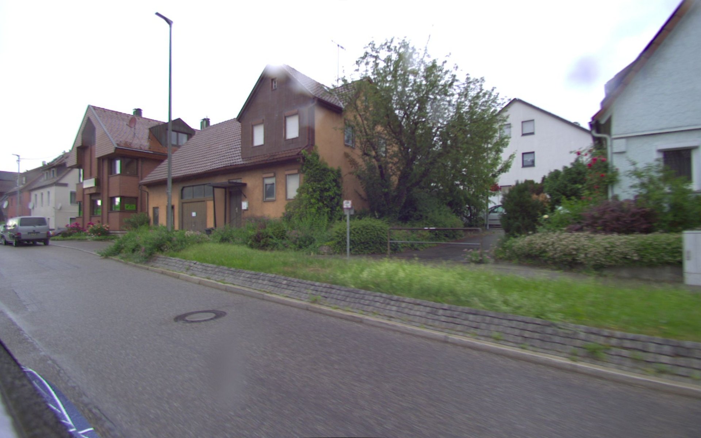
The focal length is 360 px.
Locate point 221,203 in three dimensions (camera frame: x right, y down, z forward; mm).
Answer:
(-6684, -738, 19630)

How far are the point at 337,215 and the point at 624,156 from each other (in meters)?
10.2

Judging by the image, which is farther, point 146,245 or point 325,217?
point 325,217

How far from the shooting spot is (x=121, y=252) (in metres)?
15.1

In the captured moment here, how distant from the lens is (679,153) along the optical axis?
8.81 meters

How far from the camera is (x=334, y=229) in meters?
13.5

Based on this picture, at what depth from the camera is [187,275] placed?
9.56m

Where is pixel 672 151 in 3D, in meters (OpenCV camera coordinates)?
(7.81, -1.54, 8.69)

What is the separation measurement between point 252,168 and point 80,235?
20.9m

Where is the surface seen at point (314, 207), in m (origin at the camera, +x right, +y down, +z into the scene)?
(-1.30, -0.41, 15.45)

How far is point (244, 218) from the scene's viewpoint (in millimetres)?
18596

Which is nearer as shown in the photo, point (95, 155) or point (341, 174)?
point (341, 174)

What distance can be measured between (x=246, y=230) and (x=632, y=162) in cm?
1352

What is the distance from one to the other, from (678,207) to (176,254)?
1343cm

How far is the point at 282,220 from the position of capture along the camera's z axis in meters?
16.4

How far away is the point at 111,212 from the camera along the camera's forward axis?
2916cm

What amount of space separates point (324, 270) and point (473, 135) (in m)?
10.5

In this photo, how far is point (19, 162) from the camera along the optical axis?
36947 millimetres

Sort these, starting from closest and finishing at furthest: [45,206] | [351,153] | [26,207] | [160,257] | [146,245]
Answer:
1. [160,257]
2. [146,245]
3. [351,153]
4. [45,206]
5. [26,207]

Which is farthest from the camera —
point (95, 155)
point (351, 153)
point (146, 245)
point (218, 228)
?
point (95, 155)

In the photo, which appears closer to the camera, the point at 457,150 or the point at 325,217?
the point at 325,217

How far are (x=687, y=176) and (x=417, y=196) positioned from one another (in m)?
10.4

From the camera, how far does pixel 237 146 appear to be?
21.0 meters
